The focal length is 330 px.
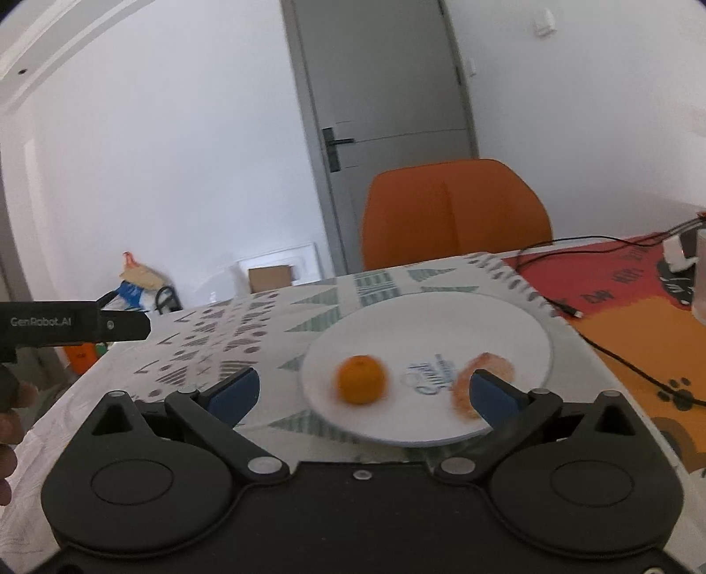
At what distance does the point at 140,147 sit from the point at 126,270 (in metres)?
0.753

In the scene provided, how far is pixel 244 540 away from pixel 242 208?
6.022ft

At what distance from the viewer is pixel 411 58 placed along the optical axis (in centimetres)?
142.0

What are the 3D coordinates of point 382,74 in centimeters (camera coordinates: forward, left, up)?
(145.2, -10.4, 113.5)

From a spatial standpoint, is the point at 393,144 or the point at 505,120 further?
the point at 393,144

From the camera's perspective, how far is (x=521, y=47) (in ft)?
2.839

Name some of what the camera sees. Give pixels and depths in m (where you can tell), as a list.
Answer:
- black cable (624, 361)
- small orange mandarin (361, 380): 0.251 m
- white plate (441, 322): 0.329 m
- peeled mandarin (501, 365): 0.246 m

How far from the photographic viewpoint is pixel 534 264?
1.581 ft

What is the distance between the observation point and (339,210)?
1707mm

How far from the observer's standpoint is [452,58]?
141.9 cm

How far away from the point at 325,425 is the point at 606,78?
3.280ft

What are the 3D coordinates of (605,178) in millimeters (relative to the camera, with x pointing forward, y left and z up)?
(720, -699, 327)

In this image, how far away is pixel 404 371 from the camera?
0.956ft

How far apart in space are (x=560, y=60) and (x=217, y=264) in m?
1.911

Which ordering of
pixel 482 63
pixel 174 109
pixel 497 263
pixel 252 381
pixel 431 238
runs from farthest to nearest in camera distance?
pixel 174 109 → pixel 482 63 → pixel 431 238 → pixel 497 263 → pixel 252 381

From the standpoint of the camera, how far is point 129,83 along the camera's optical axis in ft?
4.353

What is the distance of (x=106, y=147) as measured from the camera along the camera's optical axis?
1.464 m

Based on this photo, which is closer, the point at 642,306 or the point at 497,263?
the point at 642,306
